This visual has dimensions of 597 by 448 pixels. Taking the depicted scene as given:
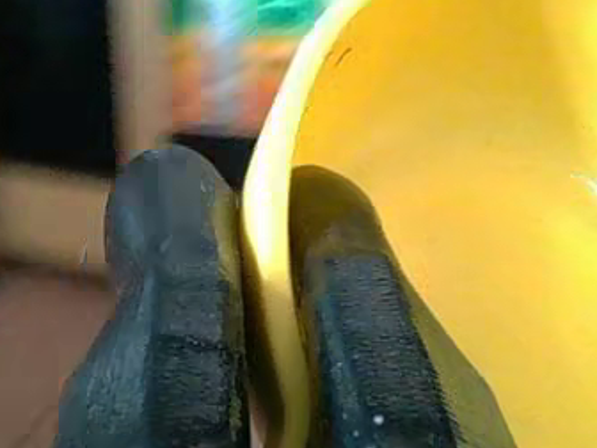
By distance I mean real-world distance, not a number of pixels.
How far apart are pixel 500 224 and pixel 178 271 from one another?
0.310 ft

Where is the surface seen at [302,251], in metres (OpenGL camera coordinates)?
(0.000, -0.003, -0.075)

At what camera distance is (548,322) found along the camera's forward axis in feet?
0.479

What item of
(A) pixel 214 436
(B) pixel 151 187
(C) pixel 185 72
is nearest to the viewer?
(A) pixel 214 436

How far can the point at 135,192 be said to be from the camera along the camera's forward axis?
0.083 metres

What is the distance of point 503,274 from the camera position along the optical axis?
145mm

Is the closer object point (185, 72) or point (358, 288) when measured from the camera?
point (358, 288)

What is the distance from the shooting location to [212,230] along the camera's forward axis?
0.073 metres

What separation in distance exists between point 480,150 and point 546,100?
0.054ft

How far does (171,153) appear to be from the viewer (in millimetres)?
89

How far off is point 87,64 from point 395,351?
0.278 metres

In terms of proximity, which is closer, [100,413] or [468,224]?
[100,413]

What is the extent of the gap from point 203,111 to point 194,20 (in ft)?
0.128

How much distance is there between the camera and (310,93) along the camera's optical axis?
0.087 metres

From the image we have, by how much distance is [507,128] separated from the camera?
0.480ft

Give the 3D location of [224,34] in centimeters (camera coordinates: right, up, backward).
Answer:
(-3.0, 7.8, -28.9)

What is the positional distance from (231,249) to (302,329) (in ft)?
0.034

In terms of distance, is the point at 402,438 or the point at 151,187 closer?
the point at 402,438

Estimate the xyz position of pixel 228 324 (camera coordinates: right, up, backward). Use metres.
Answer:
(-0.006, -0.009, -0.064)

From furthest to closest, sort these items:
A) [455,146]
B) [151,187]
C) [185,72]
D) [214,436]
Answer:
[185,72] > [455,146] > [151,187] > [214,436]

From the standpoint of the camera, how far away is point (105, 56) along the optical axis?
0.305m

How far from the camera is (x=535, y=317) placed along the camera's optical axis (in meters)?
0.145
